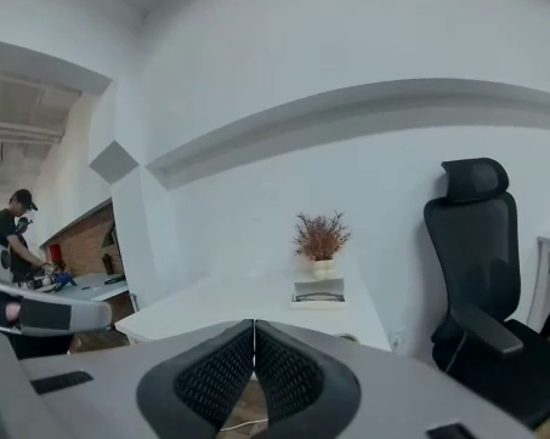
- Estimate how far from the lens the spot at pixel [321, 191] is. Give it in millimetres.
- 766 millimetres.
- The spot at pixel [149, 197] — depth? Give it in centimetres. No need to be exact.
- 87 centimetres.
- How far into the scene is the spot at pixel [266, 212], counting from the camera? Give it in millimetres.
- 837 millimetres.
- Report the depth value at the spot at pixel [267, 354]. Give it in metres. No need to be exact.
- 0.09 metres.
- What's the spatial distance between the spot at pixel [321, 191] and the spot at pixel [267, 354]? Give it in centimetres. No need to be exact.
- 73 centimetres.
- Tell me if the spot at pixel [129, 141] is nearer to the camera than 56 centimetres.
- Nope.
